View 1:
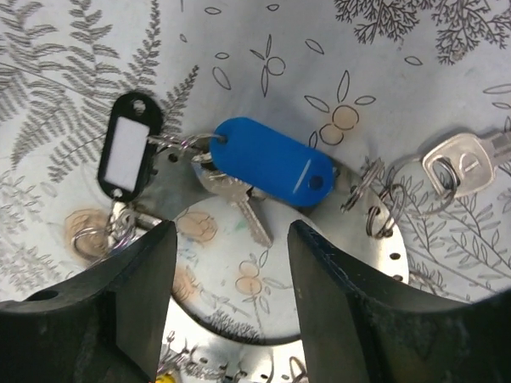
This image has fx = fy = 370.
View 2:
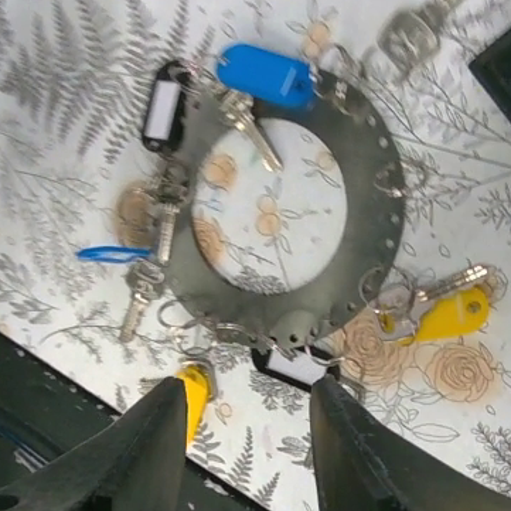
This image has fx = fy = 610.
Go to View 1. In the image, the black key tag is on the left.
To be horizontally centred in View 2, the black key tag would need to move right.
